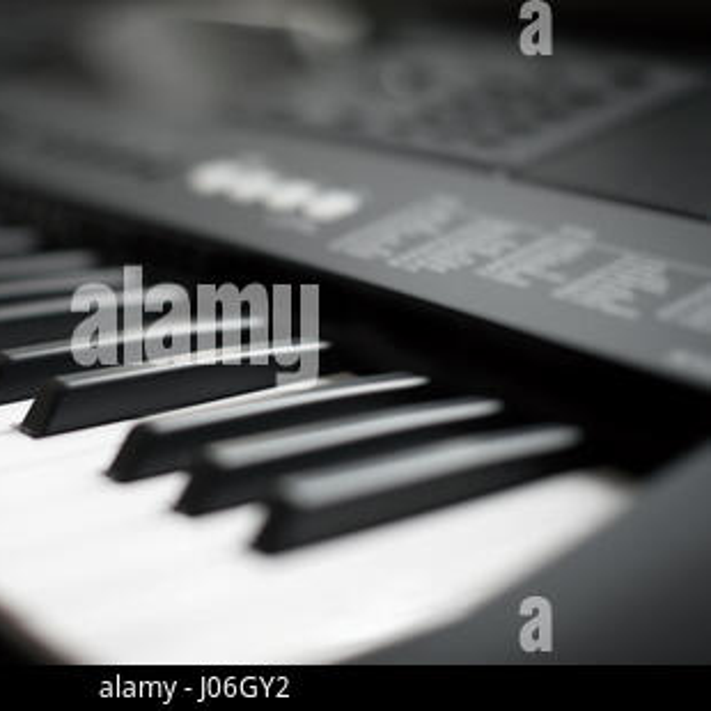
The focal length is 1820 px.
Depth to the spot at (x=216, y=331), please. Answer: I'd estimate 52.7 cm.
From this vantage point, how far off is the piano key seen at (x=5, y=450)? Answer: The camera is 45.5 cm from the piano key seen at (x=5, y=450).
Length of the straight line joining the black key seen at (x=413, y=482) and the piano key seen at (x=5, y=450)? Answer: roughly 10.6 cm
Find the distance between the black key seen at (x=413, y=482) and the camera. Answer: Maybe 41.2 cm.
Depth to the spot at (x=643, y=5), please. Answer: Its depth is about 65.9 cm.
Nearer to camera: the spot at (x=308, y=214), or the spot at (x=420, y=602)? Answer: The closer one is the spot at (x=420, y=602).
